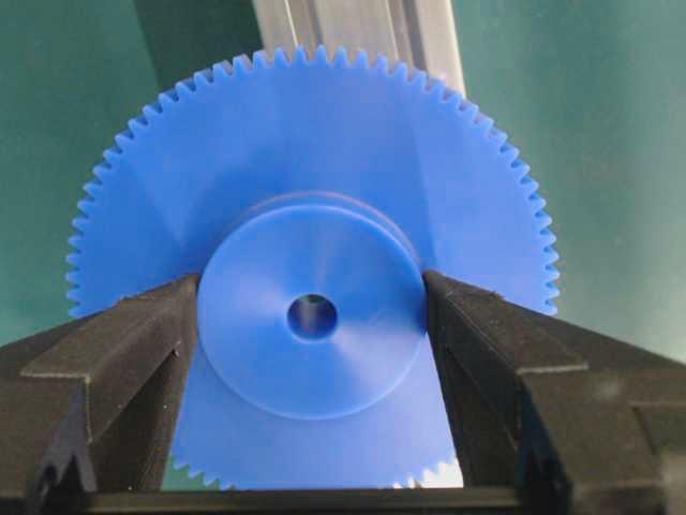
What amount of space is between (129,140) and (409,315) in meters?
0.076

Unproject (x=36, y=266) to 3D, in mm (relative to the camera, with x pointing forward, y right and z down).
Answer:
(275, -119, 5)

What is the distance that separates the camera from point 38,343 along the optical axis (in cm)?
10.6

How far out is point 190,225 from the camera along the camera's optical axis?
16.5 centimetres

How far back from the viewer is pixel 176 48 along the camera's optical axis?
9.41 inches

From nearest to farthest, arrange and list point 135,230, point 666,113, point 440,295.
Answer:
point 440,295, point 135,230, point 666,113

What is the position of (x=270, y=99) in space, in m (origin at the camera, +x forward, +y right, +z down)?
(0.155, -0.014, -0.035)

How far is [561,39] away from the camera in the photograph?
22.7 cm

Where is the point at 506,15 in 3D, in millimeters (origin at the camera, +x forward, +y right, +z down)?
(226, 58, -79)

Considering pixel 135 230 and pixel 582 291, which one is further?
pixel 582 291

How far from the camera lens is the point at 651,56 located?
0.227m

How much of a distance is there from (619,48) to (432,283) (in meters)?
0.130

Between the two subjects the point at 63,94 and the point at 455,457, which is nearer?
the point at 455,457

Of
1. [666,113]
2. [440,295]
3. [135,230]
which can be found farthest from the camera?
[666,113]

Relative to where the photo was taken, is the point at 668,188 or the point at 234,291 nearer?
the point at 234,291

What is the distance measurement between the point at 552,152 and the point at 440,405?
0.114 meters

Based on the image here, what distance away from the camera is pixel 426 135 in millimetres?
157

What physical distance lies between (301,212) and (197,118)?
1.34 inches

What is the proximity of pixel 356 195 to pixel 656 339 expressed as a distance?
166 mm

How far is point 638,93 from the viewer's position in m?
0.232

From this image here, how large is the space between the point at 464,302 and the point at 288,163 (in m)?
0.054

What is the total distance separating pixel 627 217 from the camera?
248 mm

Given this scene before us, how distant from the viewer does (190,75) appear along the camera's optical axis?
244 mm
